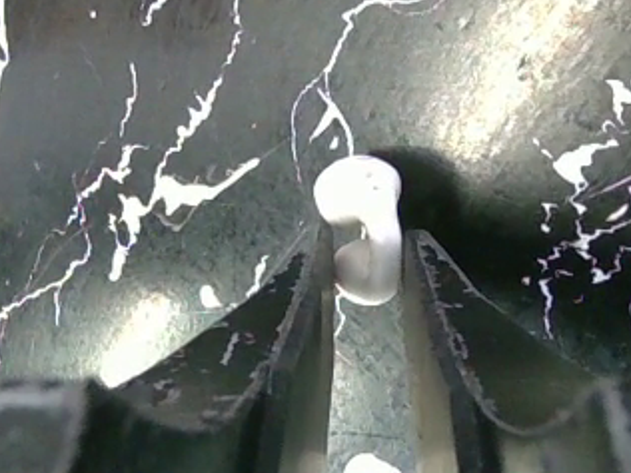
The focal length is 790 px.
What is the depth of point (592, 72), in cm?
13.0
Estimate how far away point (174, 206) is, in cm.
18.9
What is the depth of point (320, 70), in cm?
16.0
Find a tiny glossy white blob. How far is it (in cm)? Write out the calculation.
Pixel: (358, 190)
Opposite edges: (357, 156), (357, 302)
Apparent size = 302 - 156 = 146 px
Physical size ≈ 2.8 cm
Depth = focal length · physical size / apparent size = 790 · 2.8 / 146 = 15.2 cm
